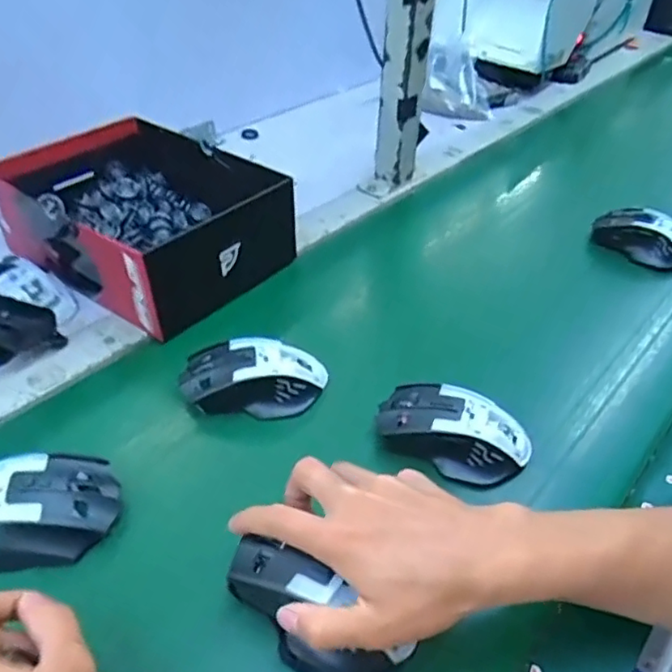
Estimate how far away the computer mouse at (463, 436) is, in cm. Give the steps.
Edges: (387, 398), (524, 468)
True size ≈ 11.7 cm
Apparent size = √((524 - 387)² + (468 - 398)²) = 154 px
Focal length ≈ 600 px
Distance from the camera = focal length · true size / apparent size = 600 · 11.7 / 154 = 45.6 cm
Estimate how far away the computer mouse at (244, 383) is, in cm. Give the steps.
Edges: (178, 378), (328, 378)
True size ≈ 12.2 cm
Apparent size = 328 - 178 = 150 px
Distance from the camera = focal length · true size / apparent size = 600 · 12.2 / 150 = 48.8 cm
